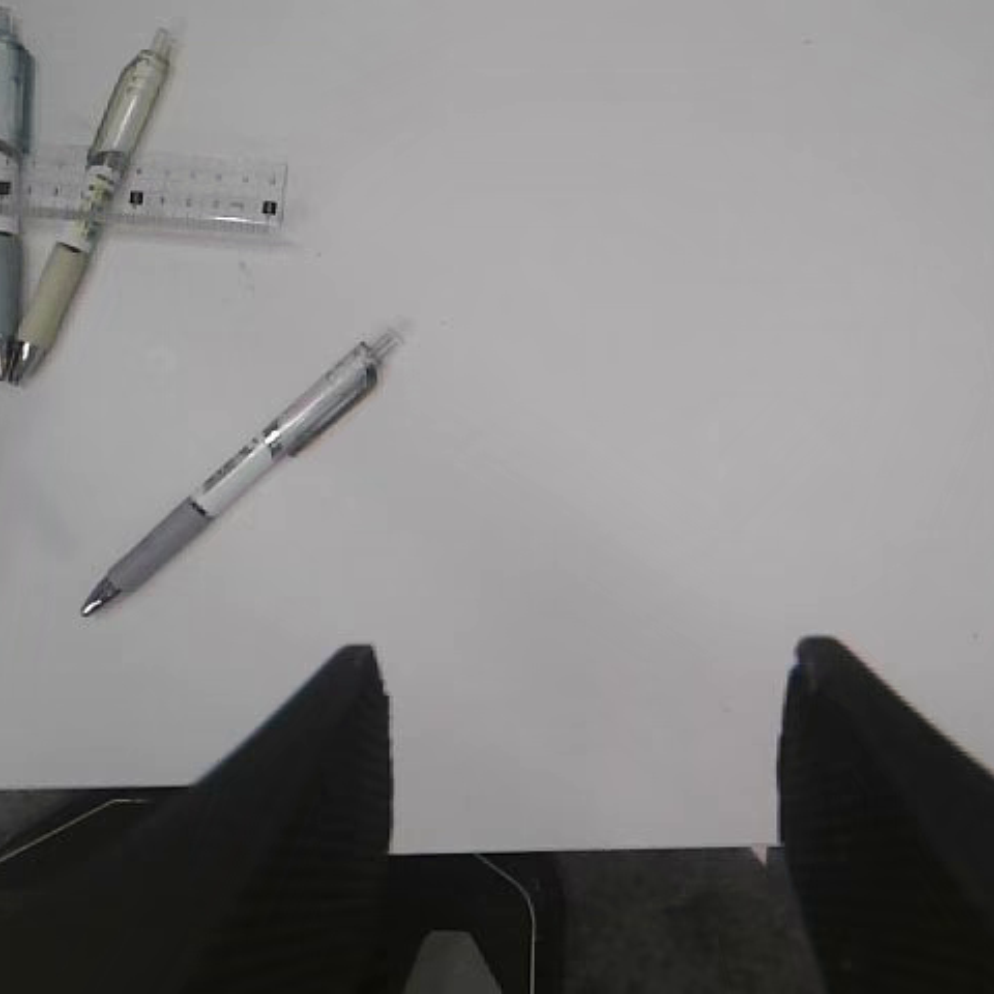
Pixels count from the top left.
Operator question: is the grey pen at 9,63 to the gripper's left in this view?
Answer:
Yes
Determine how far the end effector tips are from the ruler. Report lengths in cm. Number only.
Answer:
33.5
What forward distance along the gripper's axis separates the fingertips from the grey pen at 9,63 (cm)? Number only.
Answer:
32.6
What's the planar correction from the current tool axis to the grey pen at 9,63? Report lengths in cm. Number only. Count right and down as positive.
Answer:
-21.2, -4.8
